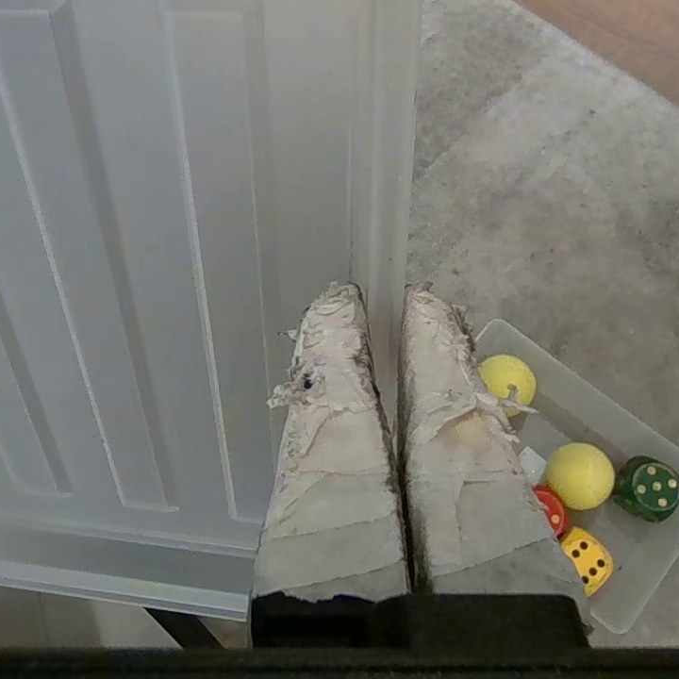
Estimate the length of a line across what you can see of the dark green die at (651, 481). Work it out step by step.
True size ≈ 5.8 cm
Edges: (637, 516), (660, 461)
Size in pixels = √((660 - 637)² + (516 - 461)²) = 60 px
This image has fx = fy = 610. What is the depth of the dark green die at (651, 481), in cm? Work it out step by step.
Distance from the camera = focal length × true size / size in pixels = 610 × 5.8 / 60 = 59.0 cm
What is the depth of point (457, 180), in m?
0.769
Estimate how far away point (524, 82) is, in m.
0.814
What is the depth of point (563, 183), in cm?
75.7
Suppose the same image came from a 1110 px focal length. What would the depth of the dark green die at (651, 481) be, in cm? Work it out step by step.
Distance from the camera = focal length × true size / size in pixels = 1110 × 5.8 / 60 = 107.3 cm
